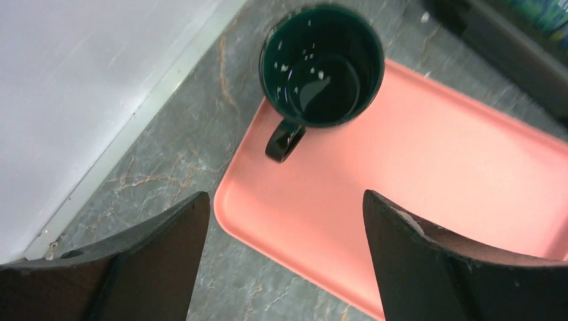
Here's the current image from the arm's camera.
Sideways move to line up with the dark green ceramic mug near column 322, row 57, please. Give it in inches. About 1.4 inches to the right.
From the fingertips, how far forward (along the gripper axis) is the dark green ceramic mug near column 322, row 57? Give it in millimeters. Around 168 millimeters to go.
